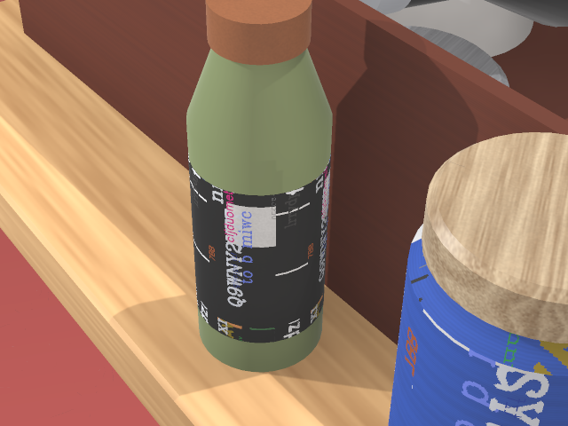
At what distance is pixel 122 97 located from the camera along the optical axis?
0.47m

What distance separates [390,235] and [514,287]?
0.14 metres

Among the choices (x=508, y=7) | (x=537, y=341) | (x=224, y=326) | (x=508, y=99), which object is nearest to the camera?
(x=537, y=341)

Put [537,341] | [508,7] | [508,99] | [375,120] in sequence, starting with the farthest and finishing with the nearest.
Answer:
[508,7], [375,120], [508,99], [537,341]

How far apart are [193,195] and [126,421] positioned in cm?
111.9

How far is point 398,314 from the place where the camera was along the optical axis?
1.209 feet

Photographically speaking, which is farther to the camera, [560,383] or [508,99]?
[508,99]

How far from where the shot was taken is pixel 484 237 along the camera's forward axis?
0.22m

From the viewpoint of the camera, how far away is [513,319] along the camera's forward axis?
21.1 centimetres

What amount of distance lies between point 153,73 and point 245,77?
5.89 inches

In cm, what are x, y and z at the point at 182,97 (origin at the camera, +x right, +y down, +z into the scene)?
(-4.1, -4.7, 42.9)

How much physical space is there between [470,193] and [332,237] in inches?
6.20

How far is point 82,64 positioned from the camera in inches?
19.46

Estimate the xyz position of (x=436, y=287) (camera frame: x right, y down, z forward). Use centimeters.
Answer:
(3.3, 1.6, 22.8)

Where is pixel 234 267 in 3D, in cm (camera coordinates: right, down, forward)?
(-1.6, 1.7, 33.6)

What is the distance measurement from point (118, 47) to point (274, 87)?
0.575ft

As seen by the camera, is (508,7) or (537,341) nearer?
(537,341)

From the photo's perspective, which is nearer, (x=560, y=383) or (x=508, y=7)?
(x=560, y=383)

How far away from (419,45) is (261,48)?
0.05 metres

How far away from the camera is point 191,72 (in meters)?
0.41

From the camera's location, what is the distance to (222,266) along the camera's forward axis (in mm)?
339

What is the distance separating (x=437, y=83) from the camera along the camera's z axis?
302 millimetres

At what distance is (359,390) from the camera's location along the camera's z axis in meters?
0.36
